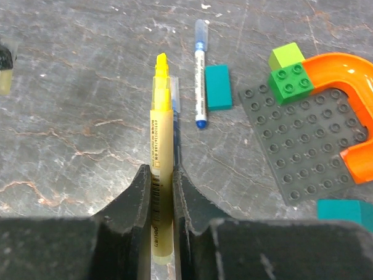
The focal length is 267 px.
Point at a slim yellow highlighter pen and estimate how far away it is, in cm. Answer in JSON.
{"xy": [161, 132], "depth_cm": 12.3}
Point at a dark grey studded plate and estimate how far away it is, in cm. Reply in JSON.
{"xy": [301, 150], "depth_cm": 25.9}
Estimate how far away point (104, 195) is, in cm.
28.7
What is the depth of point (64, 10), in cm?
37.1
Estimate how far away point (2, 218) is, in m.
0.036
